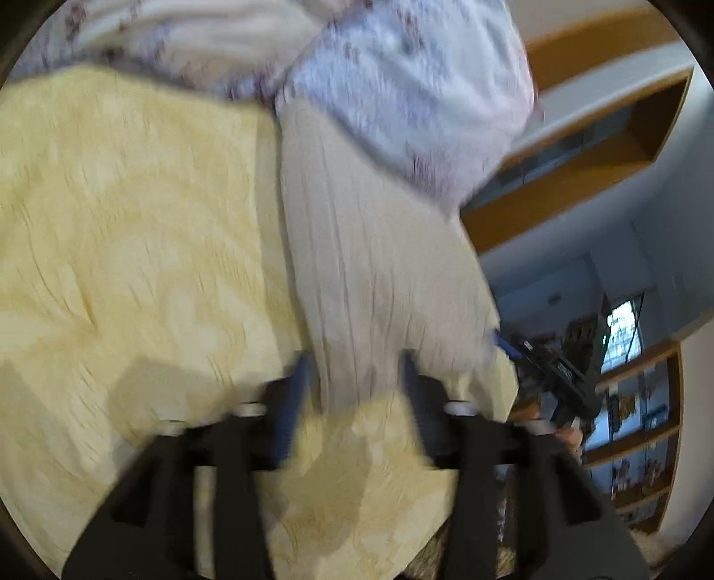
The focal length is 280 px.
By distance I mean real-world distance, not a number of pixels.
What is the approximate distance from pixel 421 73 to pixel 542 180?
1.621m

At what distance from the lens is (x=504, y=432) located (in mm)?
72

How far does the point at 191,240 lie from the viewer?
0.126 m

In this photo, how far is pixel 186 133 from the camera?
142 mm

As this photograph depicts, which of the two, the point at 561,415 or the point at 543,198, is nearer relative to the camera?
the point at 561,415

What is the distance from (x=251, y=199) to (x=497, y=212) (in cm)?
174.6

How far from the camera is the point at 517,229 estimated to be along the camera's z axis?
146.2cm

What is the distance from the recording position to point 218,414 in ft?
0.338

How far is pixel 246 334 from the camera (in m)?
0.131

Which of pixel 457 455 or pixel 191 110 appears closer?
pixel 457 455

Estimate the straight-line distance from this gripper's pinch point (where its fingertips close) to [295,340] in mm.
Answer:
42

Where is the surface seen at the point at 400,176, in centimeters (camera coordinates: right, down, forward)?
(5.8, -15.1, 33.4)

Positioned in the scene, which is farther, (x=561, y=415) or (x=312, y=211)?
(x=561, y=415)

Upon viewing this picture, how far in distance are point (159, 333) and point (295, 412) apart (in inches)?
2.78

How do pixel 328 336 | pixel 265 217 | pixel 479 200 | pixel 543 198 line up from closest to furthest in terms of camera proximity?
pixel 328 336 < pixel 265 217 < pixel 543 198 < pixel 479 200

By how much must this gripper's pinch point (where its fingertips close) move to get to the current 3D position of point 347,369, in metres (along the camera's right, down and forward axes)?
(-0.004, 0.008, 0.018)

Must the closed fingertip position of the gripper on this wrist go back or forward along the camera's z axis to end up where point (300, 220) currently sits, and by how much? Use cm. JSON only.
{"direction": "forward", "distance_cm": 3.6}

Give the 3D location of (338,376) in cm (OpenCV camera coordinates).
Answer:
(-0.9, 4.7, 14.6)

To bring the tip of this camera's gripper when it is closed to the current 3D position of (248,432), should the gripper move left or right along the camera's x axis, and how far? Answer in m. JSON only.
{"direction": "left", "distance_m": 0.032}

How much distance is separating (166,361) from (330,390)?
87mm

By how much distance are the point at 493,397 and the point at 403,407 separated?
242 mm

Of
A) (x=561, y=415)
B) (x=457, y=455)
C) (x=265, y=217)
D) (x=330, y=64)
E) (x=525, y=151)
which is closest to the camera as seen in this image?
(x=457, y=455)

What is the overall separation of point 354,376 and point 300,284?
61 millimetres

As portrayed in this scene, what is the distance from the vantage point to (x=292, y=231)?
167mm

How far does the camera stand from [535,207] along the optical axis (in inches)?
53.91

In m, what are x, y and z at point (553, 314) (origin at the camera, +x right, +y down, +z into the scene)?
(3.108, 0.369, 3.498)

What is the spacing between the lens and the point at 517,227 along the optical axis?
1.459 meters
